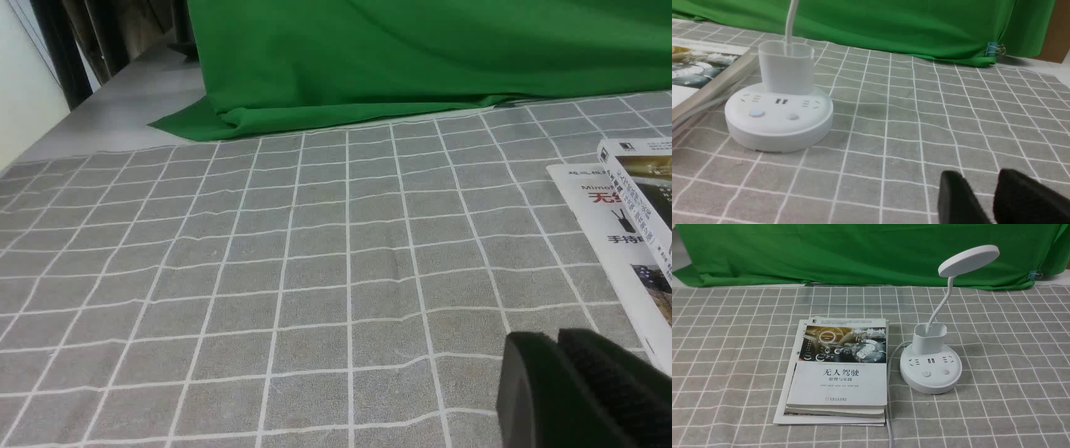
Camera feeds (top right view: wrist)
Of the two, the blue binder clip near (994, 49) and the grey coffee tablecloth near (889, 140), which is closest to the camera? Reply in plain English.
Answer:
Of the blue binder clip near (994, 49) and the grey coffee tablecloth near (889, 140), the one in front from the camera's view is the grey coffee tablecloth.
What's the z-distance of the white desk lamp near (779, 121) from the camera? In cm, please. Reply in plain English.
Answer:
The white desk lamp near (779, 121) is at a depth of 34.4 centimetres.
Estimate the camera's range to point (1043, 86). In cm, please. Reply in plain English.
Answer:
Looking through the camera, point (1043, 86) is about 62.5 centimetres away.
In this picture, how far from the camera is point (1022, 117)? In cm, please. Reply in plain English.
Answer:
Relative to the camera, point (1022, 117) sits at a depth of 50.0 centimetres.
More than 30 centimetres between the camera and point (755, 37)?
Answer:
yes
